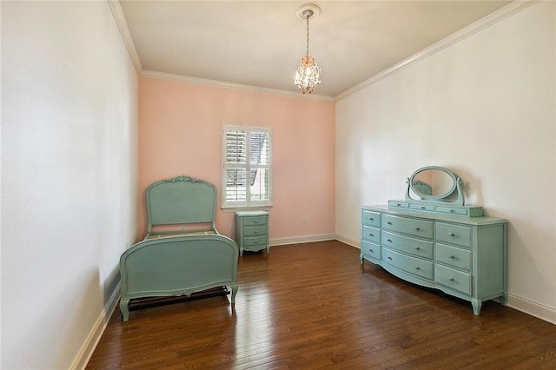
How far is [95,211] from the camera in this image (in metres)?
2.01

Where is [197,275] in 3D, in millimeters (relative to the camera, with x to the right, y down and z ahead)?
(-787, 889, 2496)

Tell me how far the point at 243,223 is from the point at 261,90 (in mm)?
2502

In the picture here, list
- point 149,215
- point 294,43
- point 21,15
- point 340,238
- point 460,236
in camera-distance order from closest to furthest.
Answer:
1. point 21,15
2. point 460,236
3. point 294,43
4. point 149,215
5. point 340,238

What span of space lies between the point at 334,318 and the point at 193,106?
152 inches

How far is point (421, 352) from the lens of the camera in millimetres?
1891

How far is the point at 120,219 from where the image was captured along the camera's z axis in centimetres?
284

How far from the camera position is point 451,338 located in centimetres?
205

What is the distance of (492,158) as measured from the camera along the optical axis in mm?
2721

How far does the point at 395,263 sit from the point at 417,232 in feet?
1.75

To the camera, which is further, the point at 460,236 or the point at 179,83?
the point at 179,83

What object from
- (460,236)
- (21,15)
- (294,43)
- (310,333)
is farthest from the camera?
(294,43)

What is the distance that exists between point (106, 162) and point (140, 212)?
6.56 ft

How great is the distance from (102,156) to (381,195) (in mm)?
3833

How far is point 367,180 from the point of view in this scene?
4535 millimetres

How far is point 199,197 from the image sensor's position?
4336mm

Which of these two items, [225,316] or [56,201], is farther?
[225,316]

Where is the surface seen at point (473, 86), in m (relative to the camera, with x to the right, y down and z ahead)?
(2.22, -1.12, 2.89)

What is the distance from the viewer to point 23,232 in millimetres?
1109

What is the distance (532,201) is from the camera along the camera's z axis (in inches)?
95.0

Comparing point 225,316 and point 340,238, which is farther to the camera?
point 340,238

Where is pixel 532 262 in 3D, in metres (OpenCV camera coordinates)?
(2.41, 0.74, 2.41)

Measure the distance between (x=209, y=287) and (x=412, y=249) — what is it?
91.7 inches
